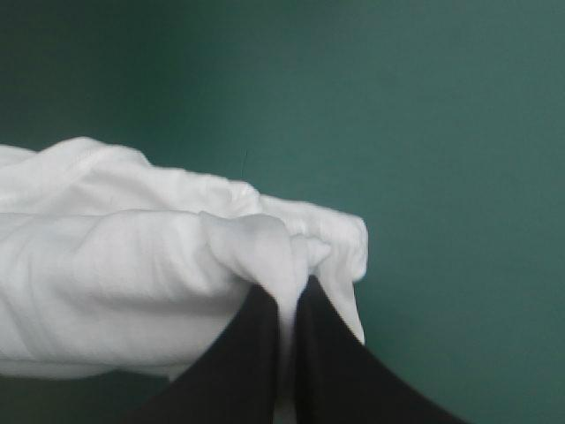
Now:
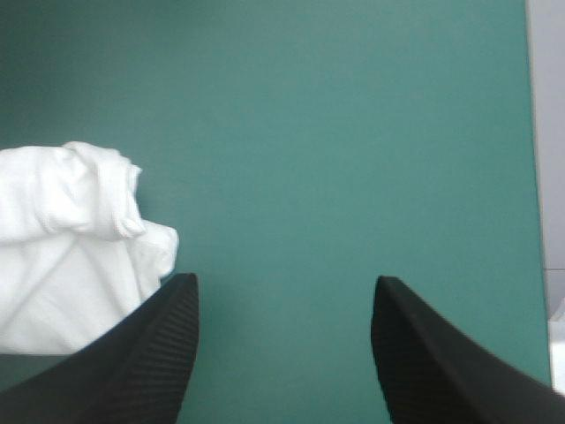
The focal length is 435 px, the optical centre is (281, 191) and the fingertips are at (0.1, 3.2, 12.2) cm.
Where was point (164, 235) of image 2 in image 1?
[353, 228]
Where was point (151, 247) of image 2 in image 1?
[340, 244]
